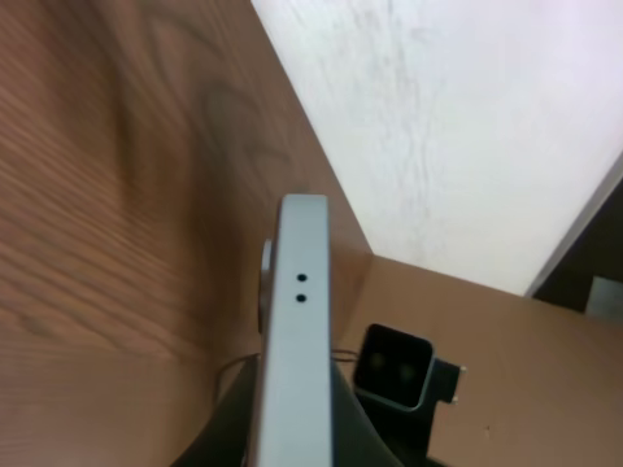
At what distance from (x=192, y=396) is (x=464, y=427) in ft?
2.169

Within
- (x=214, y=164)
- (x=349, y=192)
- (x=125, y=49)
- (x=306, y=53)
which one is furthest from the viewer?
(x=349, y=192)

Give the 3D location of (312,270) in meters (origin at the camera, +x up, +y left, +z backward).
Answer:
(-0.008, 0.000, -0.090)

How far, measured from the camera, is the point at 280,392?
7.0 centimetres

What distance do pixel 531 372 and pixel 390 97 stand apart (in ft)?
2.406

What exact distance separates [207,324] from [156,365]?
0.267 feet

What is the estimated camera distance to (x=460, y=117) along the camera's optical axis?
0.461m

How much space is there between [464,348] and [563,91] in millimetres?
723

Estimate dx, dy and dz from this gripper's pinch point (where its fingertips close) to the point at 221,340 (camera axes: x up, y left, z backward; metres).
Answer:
(-0.103, 0.109, -0.439)

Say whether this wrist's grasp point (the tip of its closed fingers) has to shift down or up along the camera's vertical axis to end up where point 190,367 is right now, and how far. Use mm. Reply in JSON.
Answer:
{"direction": "down", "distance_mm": 124}

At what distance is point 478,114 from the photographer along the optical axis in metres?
0.449

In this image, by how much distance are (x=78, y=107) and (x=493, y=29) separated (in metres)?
0.319

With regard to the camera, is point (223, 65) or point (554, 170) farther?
point (554, 170)

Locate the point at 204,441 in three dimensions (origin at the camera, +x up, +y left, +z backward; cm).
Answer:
(-3.0, 1.5, -5.9)

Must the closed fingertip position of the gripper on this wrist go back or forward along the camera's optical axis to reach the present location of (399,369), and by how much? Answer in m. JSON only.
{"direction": "forward", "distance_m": 0.152}

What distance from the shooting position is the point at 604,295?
3.132 feet

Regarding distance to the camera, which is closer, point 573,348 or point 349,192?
point 349,192

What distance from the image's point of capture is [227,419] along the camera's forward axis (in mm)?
65

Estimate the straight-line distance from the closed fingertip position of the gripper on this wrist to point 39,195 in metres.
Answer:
0.251

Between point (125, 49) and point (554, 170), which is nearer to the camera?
point (125, 49)

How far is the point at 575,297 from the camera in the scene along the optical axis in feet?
3.101

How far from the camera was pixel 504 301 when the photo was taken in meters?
0.988

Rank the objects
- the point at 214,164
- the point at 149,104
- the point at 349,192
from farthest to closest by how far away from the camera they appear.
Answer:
the point at 349,192, the point at 214,164, the point at 149,104

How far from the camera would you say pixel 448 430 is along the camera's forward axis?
0.927m

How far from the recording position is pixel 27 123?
0.812 feet

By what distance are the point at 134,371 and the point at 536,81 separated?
0.457m

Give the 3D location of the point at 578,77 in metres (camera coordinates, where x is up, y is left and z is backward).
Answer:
(0.129, -0.218, -0.358)
